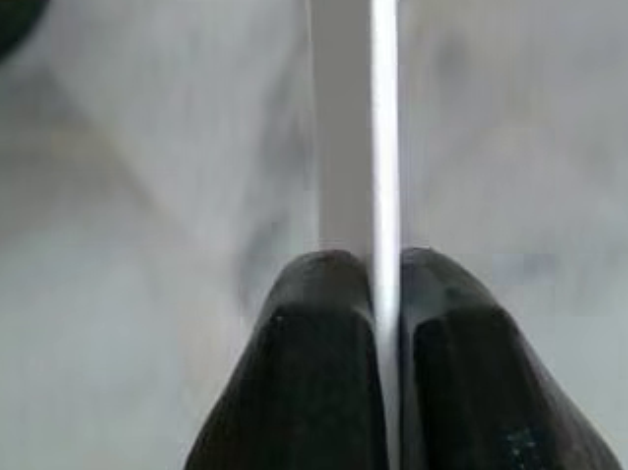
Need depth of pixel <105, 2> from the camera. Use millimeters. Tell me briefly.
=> Pixel <105, 2> has a depth from the camera of 846 mm.
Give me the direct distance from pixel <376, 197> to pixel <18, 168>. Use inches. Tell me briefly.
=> Measured point to point, pixel <376, 197> and pixel <18, 168> are 31.9 in apart.
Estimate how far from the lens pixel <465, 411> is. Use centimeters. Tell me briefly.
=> Pixel <465, 411> has a depth from the camera of 6.4 cm.
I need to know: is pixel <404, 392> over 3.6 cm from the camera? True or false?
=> True.
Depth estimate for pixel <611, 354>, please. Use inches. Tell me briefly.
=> Pixel <611, 354> sits 26.8 in from the camera.
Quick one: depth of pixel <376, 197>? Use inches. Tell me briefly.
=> The distance between the lens and pixel <376, 197> is 3.2 in.
